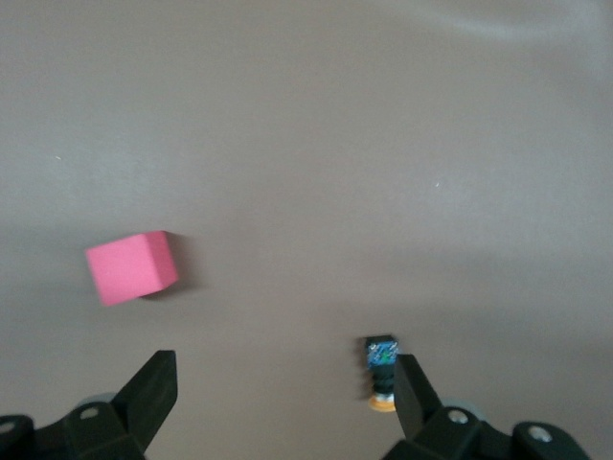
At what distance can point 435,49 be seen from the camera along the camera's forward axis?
1.392 ft

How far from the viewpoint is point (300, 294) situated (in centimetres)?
43.1

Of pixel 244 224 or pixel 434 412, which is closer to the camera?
pixel 434 412

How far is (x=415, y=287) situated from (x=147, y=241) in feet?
0.98

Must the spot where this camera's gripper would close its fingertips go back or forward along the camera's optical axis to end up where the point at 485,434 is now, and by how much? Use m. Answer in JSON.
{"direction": "back", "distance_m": 0.063}

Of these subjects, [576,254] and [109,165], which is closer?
[109,165]

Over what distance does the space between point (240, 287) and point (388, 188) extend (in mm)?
205

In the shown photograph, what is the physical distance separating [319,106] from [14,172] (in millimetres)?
346

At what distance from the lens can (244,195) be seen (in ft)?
1.38

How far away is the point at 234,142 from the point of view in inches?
16.43

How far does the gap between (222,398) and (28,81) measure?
414 millimetres

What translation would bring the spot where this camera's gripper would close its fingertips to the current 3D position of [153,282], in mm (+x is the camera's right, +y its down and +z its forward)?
(-142, -15, 197)

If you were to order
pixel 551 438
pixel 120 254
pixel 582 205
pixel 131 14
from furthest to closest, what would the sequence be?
pixel 582 205
pixel 131 14
pixel 120 254
pixel 551 438

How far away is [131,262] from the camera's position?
0.36m

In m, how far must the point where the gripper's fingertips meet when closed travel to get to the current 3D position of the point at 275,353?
0.28

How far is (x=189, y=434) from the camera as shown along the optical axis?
16.99 inches

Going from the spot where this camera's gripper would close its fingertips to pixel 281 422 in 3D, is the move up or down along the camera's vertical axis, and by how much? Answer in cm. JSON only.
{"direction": "down", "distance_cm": 16.0}

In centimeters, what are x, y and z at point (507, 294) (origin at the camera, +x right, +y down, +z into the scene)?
(23.9, 7.3, 44.7)

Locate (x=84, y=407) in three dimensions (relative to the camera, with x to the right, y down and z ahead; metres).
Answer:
(-0.064, 0.049, 0.104)

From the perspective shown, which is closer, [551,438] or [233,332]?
[551,438]

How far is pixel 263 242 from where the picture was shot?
42.5 cm

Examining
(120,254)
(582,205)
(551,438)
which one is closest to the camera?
(551,438)

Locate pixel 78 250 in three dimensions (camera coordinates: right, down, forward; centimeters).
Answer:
(-26.0, 1.9, 41.4)

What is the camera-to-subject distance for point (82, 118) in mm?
407

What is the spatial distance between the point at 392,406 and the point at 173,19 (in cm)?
49.2

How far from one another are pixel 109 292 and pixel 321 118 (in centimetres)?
28.8

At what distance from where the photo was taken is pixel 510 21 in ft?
1.41
